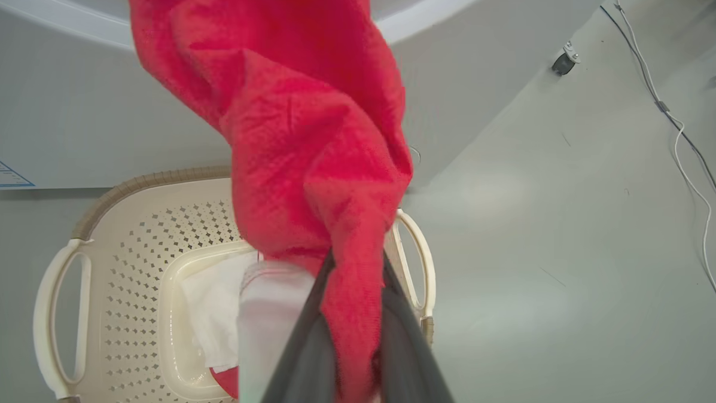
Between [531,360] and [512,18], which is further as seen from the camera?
[531,360]

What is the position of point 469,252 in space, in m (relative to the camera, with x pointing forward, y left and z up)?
(0.494, -0.188, -0.088)

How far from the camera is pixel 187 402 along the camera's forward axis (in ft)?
0.881

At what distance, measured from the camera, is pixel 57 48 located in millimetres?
178

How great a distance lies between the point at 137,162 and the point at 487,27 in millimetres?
345

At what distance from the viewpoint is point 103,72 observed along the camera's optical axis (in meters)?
0.199

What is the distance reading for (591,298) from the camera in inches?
21.13

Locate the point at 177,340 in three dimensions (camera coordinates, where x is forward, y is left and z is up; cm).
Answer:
(28.8, 17.9, -13.8)

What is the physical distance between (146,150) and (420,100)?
0.271 metres

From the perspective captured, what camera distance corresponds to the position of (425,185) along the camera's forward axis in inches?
20.35

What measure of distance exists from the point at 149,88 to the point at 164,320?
0.222m

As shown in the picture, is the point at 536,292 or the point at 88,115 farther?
the point at 536,292

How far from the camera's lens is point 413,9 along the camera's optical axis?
0.683 ft

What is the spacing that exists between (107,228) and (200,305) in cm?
11.2

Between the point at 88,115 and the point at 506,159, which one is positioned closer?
the point at 88,115

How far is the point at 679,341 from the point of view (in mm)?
556

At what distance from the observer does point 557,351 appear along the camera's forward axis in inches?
18.00

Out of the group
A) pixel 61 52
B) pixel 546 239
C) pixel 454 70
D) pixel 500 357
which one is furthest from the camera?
pixel 546 239

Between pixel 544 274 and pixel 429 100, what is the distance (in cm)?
42.4

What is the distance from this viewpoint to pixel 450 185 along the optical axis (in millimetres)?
554

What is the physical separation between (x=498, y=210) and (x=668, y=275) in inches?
18.85

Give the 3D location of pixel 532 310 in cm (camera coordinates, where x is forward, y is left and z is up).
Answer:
(48.0, -28.9, -18.2)

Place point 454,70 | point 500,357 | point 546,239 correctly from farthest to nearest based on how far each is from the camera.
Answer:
1. point 546,239
2. point 500,357
3. point 454,70
